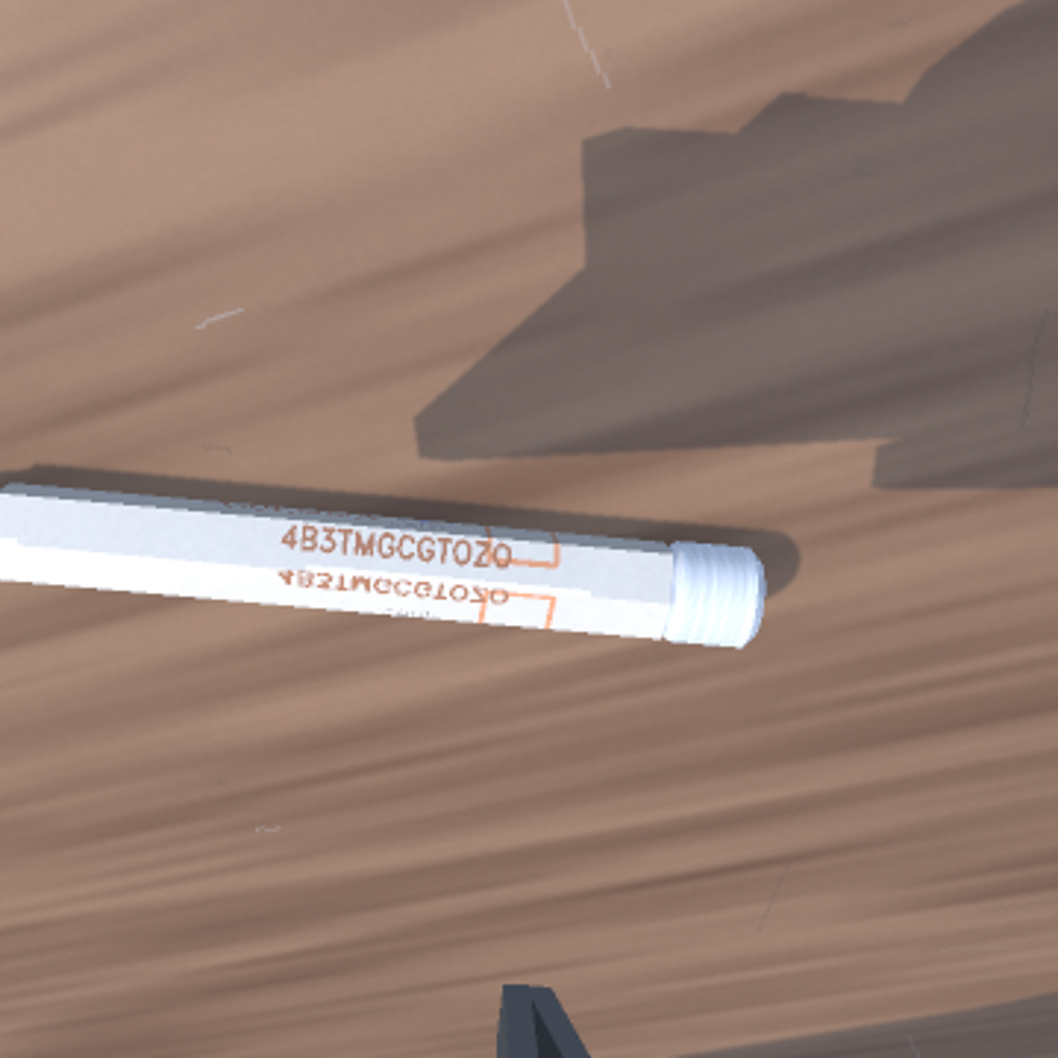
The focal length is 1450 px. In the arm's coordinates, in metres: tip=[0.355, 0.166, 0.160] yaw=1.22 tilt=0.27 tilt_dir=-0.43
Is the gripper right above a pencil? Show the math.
Pencil: pixel (336, 559)
Where the gripper would land: (291, 402)
Offset right in the image ≈ 0.006 m
Offset up in the image ≈ -0.013 m
Image right, in the arm's axes = (cos(yaw), sin(yaw)) = (cos(1.22), sin(1.22)) = (0.344, 0.939)
Image up, in the arm's axes = (-sin(yaw), cos(yaw)) = (-0.939, 0.344)
Move = offset right · image right + offset up · image up = 0.006 · (0.344, 0.939) + (-0.013) · (-0.939, 0.344) = (0.014, 0.001) m
New position = tip + move = (0.355, 0.166) + (0.014, 0.001) = (0.369, 0.167) m
Distance to move = √(0.014² + 0.001²) = 0.014 m
Lined up (within 0.02 m)? 0.014 < 0.02, so yes
